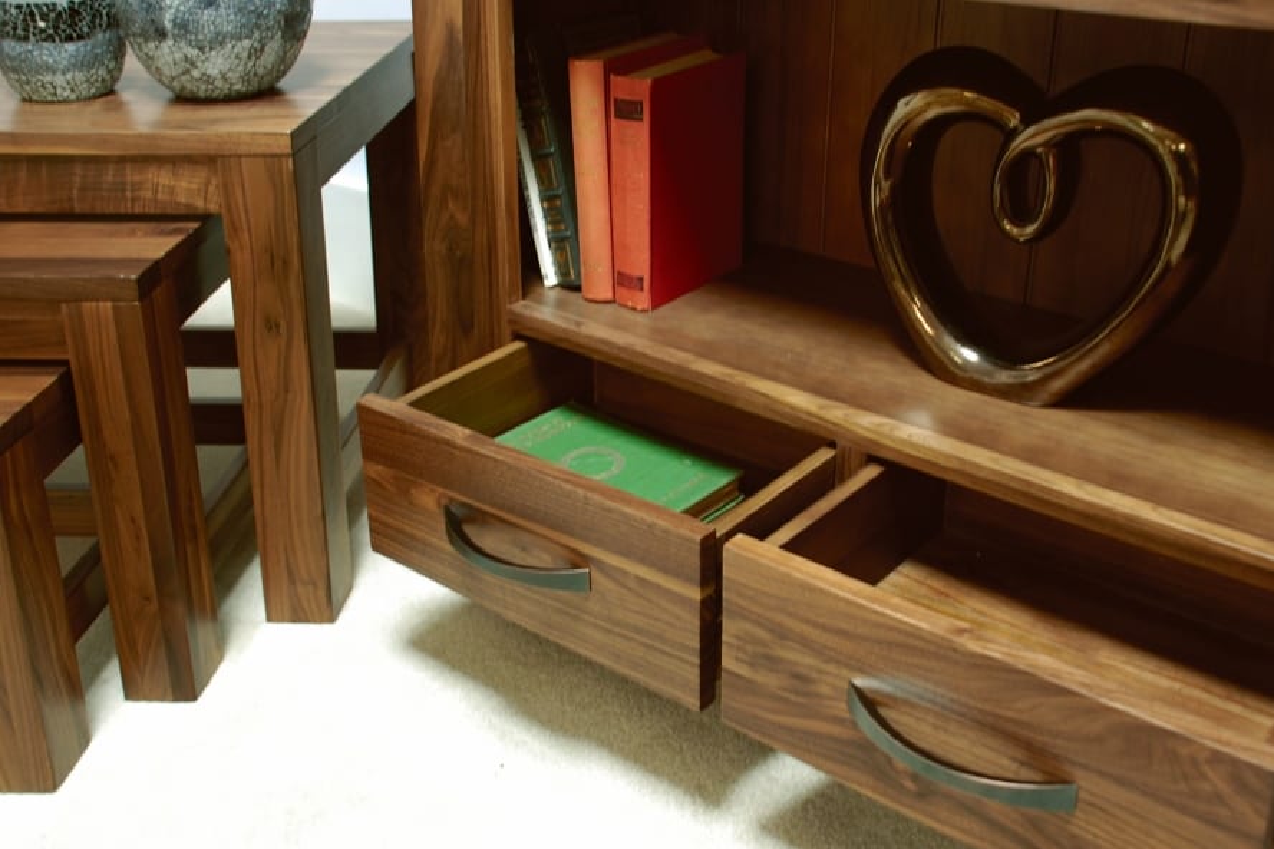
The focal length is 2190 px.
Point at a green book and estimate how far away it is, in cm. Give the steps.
Location: (629, 458)
Edge pixels: (494, 438), (741, 495)
Size in the image = sqrt((741 - 494)^2 + (495 - 438)^2) = 253 px
Real size ≈ 19.7 cm
Depth = focal length * real size / size in the image = 2190 * 19.7 / 253 = 170.5 cm
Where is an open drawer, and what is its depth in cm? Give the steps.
Location: (574, 518)
Edge pixels: (363, 449), (768, 531)
Size in the image = sqrt((768 - 363)^2 + (531 - 449)^2) = 413 px
Real size ≈ 29.3 cm
Depth = focal length * real size / size in the image = 2190 * 29.3 / 413 = 155.4 cm
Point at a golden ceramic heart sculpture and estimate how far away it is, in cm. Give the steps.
Location: (1040, 142)
Edge pixels: (868, 234), (1238, 165)
Size in the image = sqrt((1238 - 868)^2 + (234 - 165)^2) = 376 px
Real size ≈ 25.5 cm
Depth = focal length * real size / size in the image = 2190 * 25.5 / 376 = 148.5 cm
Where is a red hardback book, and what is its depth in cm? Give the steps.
Location: (597, 145)
Edge pixels: (583, 294), (623, 45)
Size in the image = sqrt((623 - 583)^2 + (294 - 45)^2) = 252 px
Real size ≈ 19.3 cm
Depth = focal length * real size / size in the image = 2190 * 19.3 / 252 = 167.7 cm
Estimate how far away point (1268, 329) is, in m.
1.57
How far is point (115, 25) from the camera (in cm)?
173.2
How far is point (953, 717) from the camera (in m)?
1.35
